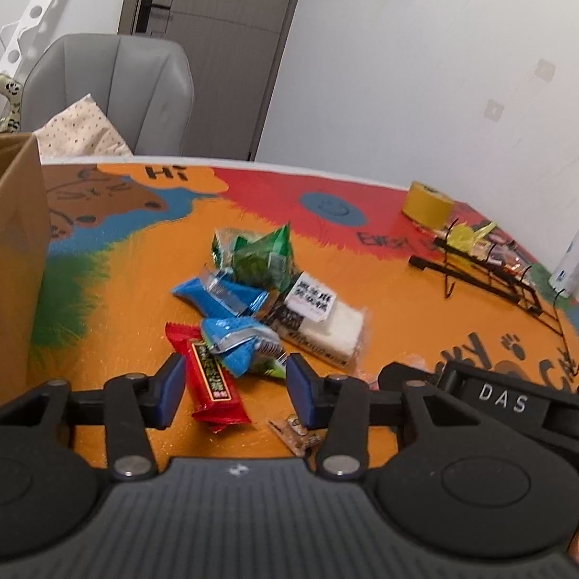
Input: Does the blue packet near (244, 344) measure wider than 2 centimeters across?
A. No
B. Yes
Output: B
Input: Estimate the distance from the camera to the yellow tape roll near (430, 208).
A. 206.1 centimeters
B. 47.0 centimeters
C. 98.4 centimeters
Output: B
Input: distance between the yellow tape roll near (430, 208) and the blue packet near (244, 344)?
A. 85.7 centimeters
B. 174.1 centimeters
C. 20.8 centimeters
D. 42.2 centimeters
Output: D
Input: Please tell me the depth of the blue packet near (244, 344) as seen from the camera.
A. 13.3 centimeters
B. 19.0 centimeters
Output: B
